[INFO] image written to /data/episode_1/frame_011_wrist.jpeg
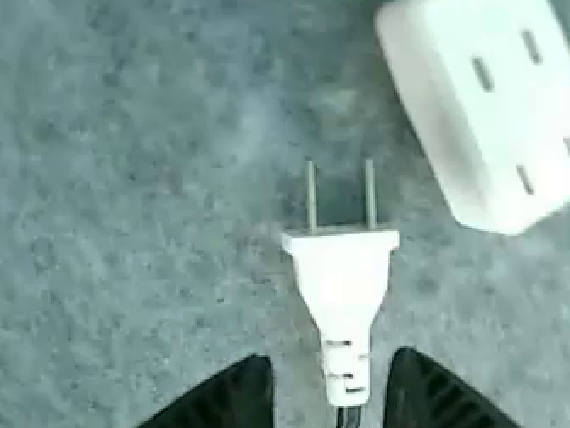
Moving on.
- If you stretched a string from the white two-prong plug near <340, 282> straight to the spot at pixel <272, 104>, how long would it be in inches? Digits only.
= 1.5
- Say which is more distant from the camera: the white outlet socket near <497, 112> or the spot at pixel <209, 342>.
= spot at pixel <209, 342>
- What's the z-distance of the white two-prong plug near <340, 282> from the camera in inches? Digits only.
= 5.8
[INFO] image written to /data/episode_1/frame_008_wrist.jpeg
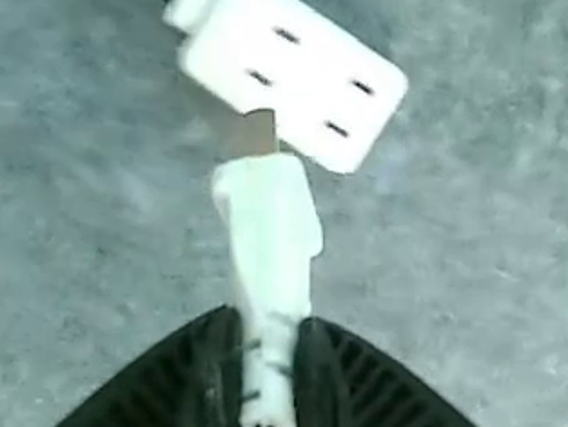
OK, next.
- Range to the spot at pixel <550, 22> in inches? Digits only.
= 8.1
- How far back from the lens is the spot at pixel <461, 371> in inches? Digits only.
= 9.3
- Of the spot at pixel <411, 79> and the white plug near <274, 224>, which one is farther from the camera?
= spot at pixel <411, 79>
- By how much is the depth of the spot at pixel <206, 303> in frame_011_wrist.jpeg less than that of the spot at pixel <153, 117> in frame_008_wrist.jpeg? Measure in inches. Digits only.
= 2.1
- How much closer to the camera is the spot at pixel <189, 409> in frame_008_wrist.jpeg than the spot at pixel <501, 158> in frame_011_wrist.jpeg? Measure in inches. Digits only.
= 1.2
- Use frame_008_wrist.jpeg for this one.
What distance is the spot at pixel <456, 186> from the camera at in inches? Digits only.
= 8.7
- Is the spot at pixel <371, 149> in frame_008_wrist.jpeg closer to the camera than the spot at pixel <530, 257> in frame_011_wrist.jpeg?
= no
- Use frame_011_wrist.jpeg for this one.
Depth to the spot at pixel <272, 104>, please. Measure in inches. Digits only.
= 6.1
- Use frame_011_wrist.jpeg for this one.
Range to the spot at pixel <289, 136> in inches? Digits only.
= 6.2
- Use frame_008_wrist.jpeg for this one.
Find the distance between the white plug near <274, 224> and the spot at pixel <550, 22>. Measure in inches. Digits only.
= 4.3
